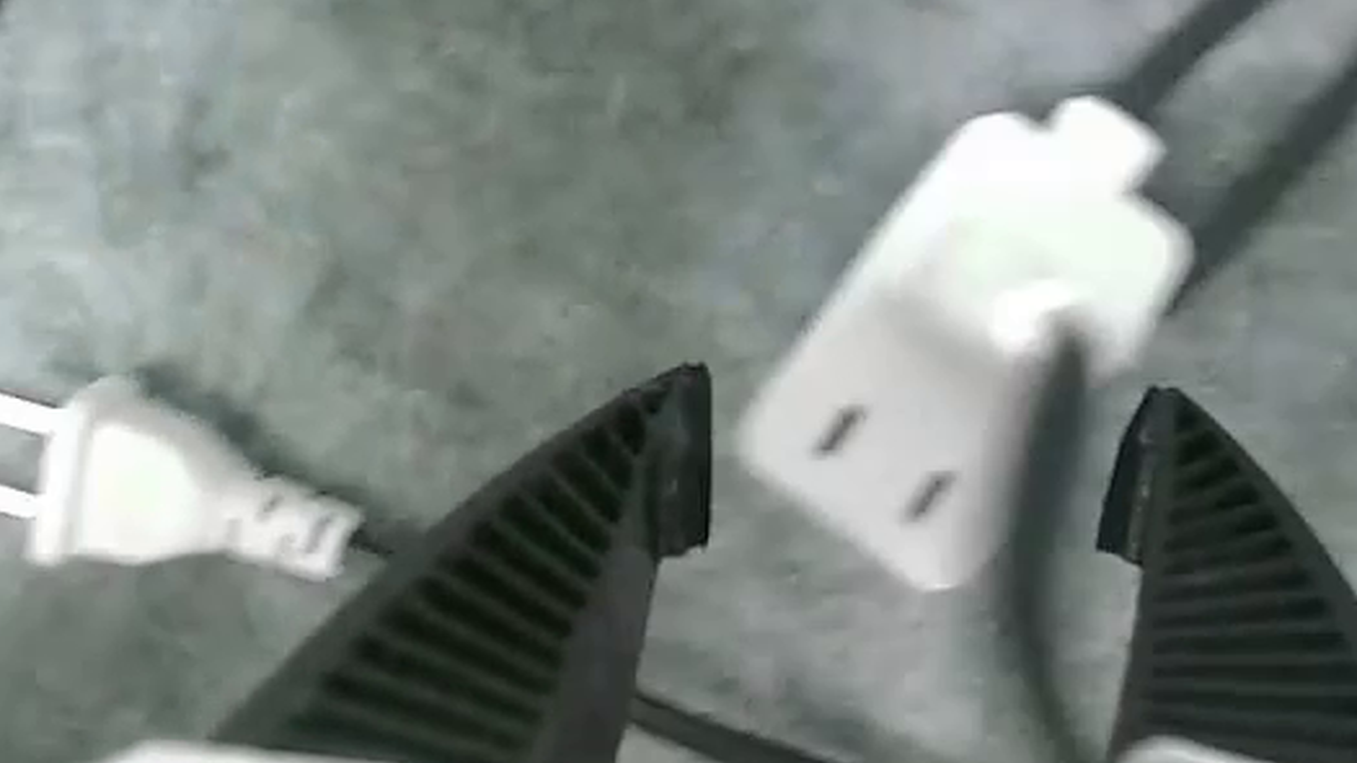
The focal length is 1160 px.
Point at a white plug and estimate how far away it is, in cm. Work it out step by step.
Position in the image: (887, 428)
Opposite edges: (835, 528), (1131, 120)
Apparent size = √((1131 - 835)² + (528 - 120)²) = 504 px
Physical size ≈ 6.4 cm
Distance from the camera = focal length × physical size / apparent size = 1160 × 6.4 / 504 = 14.7 cm
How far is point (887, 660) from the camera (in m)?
0.154
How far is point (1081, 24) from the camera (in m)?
0.142
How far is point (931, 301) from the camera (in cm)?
14.2
